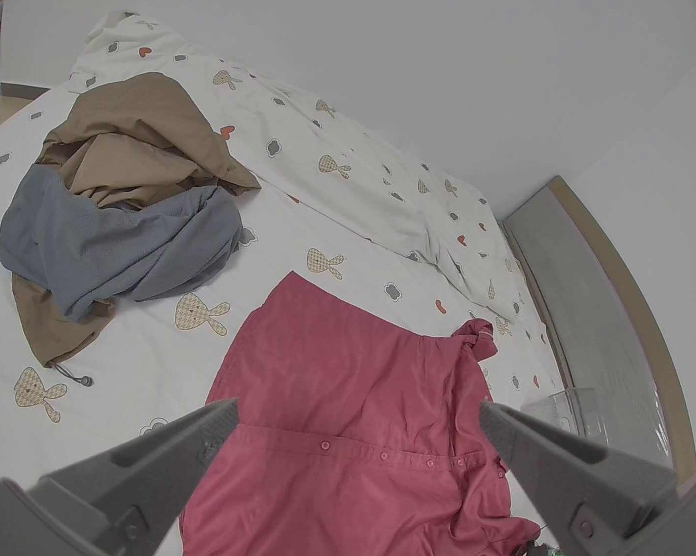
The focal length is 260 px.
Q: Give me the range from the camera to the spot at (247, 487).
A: Roughly 0.248 metres.
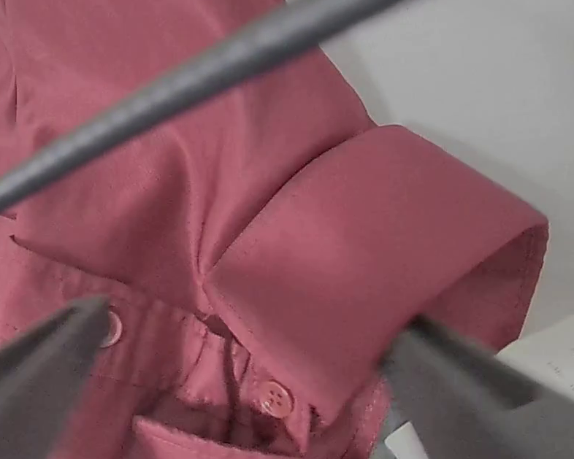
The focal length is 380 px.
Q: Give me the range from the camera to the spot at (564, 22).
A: Roughly 0.095 metres.
